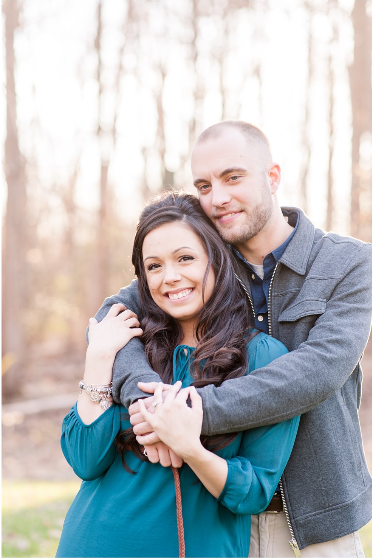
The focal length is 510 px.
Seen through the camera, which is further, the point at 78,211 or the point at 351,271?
the point at 78,211

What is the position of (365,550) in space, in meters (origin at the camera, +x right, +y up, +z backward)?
(1.76, -2.67, -5.06)

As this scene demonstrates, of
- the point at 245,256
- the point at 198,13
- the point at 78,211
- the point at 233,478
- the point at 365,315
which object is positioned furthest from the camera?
the point at 78,211

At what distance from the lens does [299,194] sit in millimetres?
18357

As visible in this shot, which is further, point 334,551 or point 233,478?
point 334,551

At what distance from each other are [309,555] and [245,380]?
1.14 metres

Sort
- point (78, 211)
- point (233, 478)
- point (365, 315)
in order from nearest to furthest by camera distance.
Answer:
point (233, 478) → point (365, 315) → point (78, 211)

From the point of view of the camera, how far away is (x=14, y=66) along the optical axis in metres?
13.8

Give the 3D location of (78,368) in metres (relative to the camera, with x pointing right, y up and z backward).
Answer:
(-4.11, -3.40, -19.60)

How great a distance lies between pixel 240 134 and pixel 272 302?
1056mm

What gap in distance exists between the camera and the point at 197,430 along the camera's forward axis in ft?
6.92

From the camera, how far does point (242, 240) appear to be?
2.96 meters

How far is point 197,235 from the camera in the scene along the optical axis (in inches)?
105

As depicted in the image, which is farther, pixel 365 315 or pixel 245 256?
pixel 245 256

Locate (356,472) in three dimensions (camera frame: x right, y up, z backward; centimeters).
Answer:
(88, -99, -264)

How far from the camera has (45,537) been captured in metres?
5.36

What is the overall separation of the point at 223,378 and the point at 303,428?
536 millimetres

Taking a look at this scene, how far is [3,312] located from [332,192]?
34.3ft

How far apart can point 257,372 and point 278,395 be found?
0.14m

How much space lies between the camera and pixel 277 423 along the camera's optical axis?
2.26 m

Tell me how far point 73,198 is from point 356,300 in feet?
69.2

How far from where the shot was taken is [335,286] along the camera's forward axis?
256 cm

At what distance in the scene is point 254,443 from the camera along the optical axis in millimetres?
2266
